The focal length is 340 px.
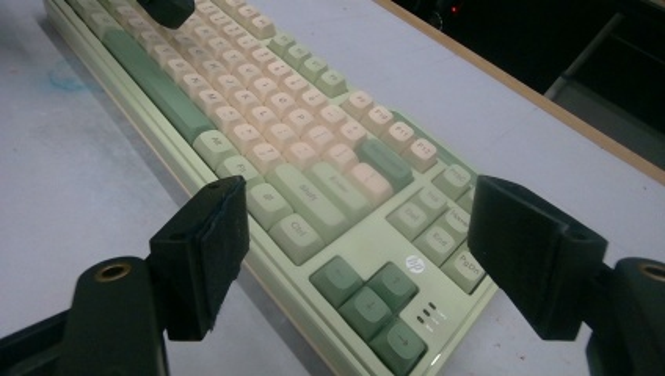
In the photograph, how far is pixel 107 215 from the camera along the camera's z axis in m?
0.174

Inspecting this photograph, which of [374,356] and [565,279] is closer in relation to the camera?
[565,279]

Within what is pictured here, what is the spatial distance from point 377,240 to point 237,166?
0.271 feet

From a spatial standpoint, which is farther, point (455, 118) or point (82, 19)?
point (455, 118)

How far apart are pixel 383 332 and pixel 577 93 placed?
1.663 m

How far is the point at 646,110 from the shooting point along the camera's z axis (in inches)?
50.53

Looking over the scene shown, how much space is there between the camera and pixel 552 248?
0.070 m

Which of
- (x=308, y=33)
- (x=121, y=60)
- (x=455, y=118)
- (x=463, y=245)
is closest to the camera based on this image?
(x=463, y=245)

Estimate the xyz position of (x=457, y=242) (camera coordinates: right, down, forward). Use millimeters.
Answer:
(68, 29, 183)

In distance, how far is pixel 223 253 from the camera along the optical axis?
0.264 ft

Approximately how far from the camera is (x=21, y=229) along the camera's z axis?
0.519 feet

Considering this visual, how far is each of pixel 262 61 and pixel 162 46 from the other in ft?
0.224

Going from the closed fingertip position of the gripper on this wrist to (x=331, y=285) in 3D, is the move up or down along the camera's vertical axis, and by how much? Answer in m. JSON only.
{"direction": "down", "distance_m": 0.037}

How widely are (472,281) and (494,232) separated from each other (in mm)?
92

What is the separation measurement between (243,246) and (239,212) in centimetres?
1.1

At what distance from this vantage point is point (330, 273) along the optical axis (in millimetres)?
154

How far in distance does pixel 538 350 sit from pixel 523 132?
23.3 centimetres

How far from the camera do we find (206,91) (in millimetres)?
212

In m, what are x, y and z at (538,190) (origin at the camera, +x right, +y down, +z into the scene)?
(0.176, 0.002, 0.289)

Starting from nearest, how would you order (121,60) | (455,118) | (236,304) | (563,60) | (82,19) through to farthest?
(236,304) → (121,60) → (82,19) → (455,118) → (563,60)

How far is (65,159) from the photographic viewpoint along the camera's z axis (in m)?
0.189

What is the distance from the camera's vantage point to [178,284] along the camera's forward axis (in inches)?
2.66

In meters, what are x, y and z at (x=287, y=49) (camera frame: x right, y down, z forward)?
(-0.034, -0.107, 0.264)

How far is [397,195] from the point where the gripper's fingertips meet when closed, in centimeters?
9.3

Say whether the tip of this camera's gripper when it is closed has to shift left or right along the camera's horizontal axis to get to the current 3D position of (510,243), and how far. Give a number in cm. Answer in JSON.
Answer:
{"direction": "right", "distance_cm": 3.5}

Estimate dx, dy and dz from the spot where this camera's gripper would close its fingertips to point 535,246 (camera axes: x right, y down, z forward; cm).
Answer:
(3.6, 0.7, -3.7)

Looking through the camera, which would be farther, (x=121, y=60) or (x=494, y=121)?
(x=494, y=121)
